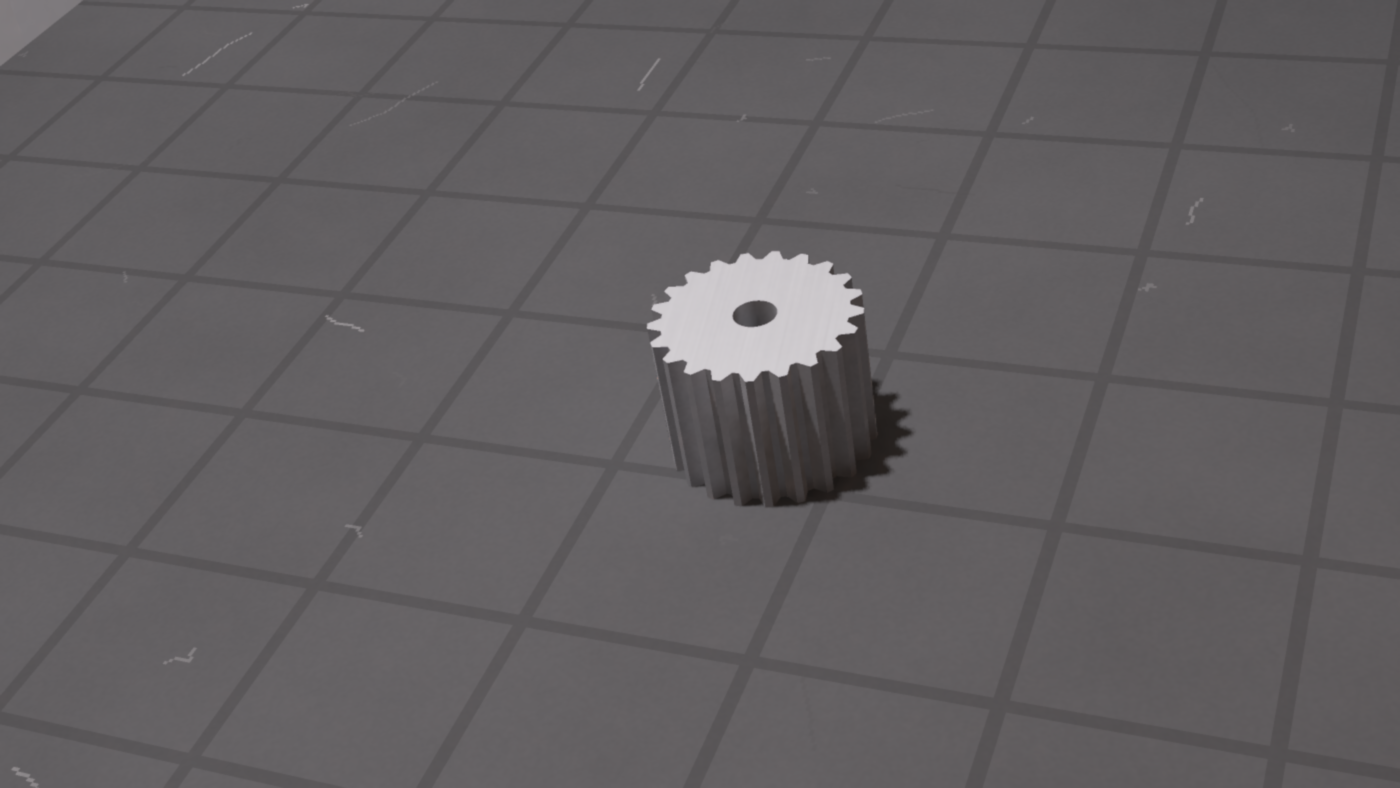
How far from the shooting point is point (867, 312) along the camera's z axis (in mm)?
275

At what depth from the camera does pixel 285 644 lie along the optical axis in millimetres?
236

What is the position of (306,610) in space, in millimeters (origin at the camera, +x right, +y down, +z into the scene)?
(-52, 28, 241)

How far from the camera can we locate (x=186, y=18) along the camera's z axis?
0.393m

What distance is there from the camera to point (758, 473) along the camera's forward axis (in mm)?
241

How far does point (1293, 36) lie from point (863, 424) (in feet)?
0.426

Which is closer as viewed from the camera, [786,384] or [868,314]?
[786,384]

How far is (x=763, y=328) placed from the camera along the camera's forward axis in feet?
0.783

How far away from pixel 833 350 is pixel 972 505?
0.091 ft

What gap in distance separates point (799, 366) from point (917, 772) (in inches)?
2.14

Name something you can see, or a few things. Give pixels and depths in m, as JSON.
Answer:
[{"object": "gear", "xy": [765, 377], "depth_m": 0.232}]

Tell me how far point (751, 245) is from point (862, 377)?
2.29 inches

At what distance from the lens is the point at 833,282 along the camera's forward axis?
24.5 centimetres

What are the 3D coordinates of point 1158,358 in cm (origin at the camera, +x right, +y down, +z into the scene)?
(6.4, -0.5, 25.6)

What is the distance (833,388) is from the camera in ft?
0.777

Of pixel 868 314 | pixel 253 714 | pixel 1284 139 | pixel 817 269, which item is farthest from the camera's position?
pixel 1284 139

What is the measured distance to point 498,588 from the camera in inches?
9.40

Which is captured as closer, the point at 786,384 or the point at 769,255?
the point at 786,384
